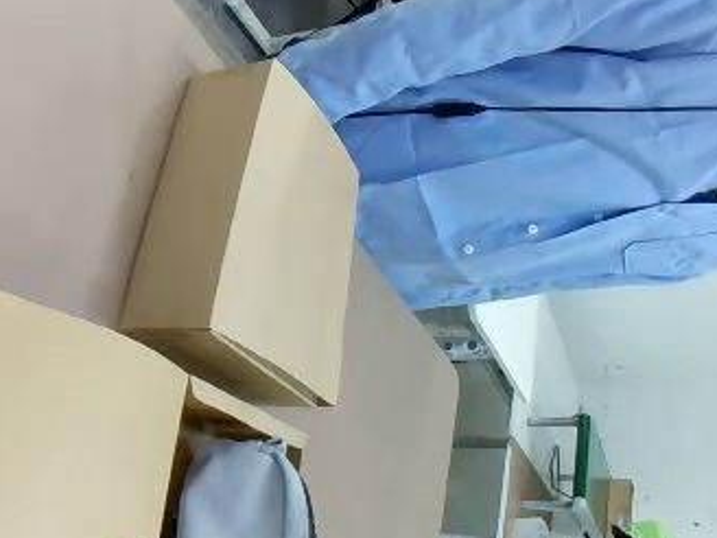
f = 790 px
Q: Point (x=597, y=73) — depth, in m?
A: Around 0.844 m.
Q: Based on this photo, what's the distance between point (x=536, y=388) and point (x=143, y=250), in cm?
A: About 181.5 cm.
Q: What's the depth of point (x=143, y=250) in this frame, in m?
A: About 0.600 m from the camera.
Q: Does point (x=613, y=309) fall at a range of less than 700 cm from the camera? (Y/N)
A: Y.
